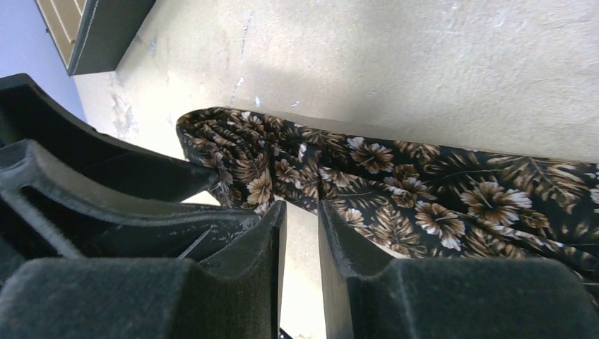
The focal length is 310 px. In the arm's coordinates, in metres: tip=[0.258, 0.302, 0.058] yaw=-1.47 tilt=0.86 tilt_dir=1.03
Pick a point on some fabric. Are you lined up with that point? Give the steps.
Fabric: pixel (437, 200)
Spot straight below the gripper: (343, 183)
Offset right in the image ≈ 0.050 m
Offset up in the image ≈ 0.004 m
Image right, in the arm's axes = (cos(yaw), sin(yaw)) = (cos(-1.47), sin(-1.47)) = (0.101, -0.995)
Image up, in the arm's axes = (-sin(yaw), cos(yaw)) = (0.995, 0.101)
Move = offset right * image right + offset up * image up = 0.050 * (0.101, -0.995) + 0.004 * (0.995, 0.101) = (0.009, -0.049) m
Goal = tip + move = (0.258, 0.302) + (0.009, -0.049) = (0.267, 0.253) m
Distance to move = sqrt(0.009^2 + (-0.049)^2) = 0.050 m
Lined up (within 0.02 m)? 0.050 >= 0.02, so no
